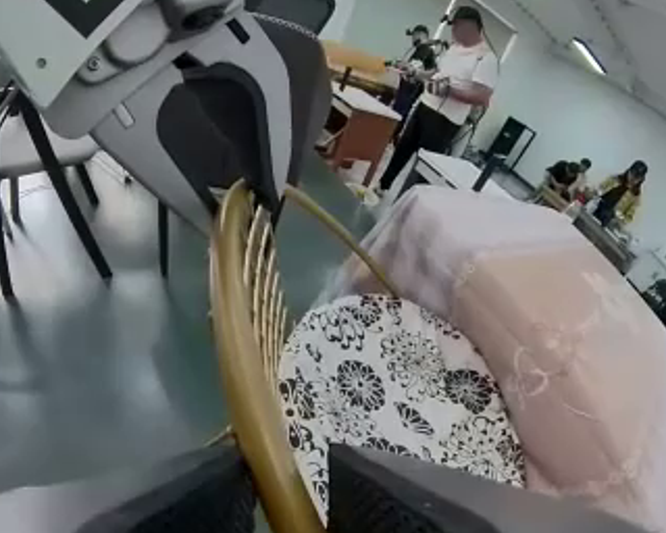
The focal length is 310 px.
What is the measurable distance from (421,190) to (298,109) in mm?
311

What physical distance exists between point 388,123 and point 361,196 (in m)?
0.549

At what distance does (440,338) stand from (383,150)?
203.9cm

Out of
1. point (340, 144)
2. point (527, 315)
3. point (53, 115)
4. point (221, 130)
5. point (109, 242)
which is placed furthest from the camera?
point (340, 144)

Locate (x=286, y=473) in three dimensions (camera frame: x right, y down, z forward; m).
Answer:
(-0.014, 0.068, 0.090)

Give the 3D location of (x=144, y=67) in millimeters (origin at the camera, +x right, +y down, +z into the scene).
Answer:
(-79, -89, 111)

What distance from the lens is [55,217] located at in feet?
3.143

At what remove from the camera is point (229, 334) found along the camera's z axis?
0.111 metres

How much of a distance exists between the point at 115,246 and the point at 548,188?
520.3 cm

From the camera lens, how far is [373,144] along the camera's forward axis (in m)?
2.160

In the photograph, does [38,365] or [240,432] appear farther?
[38,365]

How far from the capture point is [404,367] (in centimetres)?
42.1

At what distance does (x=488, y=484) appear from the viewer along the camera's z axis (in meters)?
0.067

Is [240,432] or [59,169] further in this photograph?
[59,169]

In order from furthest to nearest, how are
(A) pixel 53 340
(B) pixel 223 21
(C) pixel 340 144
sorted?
(C) pixel 340 144 → (A) pixel 53 340 → (B) pixel 223 21

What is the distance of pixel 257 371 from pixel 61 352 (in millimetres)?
922

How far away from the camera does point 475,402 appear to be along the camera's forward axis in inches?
14.58

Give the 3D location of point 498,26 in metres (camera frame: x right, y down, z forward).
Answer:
(2.585, -3.637, 3.980)

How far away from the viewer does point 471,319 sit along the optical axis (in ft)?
1.404

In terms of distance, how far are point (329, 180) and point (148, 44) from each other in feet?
6.538

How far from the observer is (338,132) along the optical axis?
7.076 feet

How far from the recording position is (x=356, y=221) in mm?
1774
